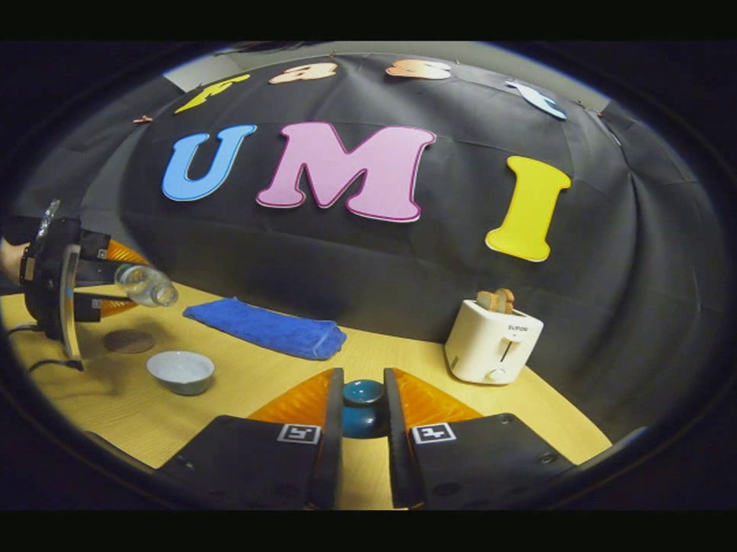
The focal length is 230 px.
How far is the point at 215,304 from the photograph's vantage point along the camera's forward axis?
467mm

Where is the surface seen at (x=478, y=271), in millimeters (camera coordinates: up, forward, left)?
(17, 470, -242)

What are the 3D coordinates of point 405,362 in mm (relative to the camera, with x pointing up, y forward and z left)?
(-185, 412, -72)

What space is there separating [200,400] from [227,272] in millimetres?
449

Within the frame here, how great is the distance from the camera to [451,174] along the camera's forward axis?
1.404ft

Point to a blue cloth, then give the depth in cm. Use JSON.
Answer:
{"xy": [265, 327], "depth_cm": 43.3}

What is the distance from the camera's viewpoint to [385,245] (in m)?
0.486

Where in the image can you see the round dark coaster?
(127, 341)

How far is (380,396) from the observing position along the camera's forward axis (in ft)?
0.361

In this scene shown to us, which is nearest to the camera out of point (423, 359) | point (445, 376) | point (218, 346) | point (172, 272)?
point (218, 346)

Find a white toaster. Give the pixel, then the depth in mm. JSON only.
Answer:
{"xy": [494, 351], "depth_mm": 320}

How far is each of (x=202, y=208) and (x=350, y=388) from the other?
2.183 ft

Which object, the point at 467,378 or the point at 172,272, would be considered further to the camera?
the point at 172,272

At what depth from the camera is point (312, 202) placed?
476 mm

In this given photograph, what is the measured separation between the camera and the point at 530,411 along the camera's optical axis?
23.7 centimetres

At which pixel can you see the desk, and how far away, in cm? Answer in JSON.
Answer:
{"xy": [238, 399], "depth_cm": 20.7}

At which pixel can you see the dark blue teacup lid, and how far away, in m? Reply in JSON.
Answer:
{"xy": [363, 392], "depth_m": 0.115}

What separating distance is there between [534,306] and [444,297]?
10.00 inches

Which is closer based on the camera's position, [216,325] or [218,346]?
[218,346]

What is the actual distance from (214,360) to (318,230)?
36.2 cm

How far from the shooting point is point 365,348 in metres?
0.446

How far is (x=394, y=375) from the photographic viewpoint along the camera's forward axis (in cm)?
12.8
